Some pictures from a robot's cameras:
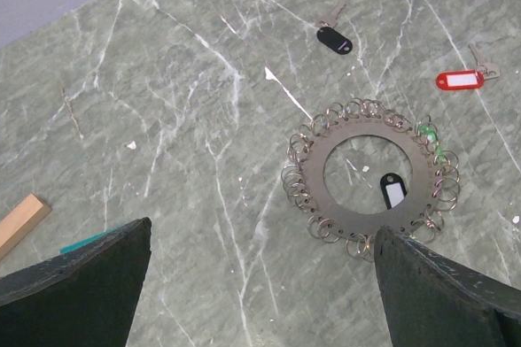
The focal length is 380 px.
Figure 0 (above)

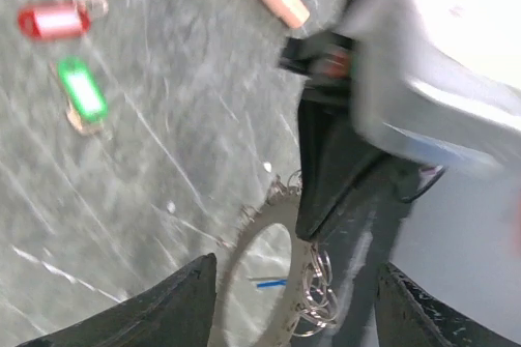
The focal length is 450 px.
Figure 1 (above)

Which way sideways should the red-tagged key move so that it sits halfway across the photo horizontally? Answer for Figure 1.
right
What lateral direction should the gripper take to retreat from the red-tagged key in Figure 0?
left
